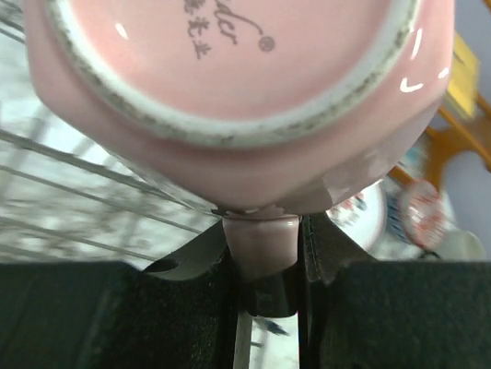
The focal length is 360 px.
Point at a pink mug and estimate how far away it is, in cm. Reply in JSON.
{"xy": [262, 66], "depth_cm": 6.3}
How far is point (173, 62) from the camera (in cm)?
6.3
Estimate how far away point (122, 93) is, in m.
0.060
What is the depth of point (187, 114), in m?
0.061
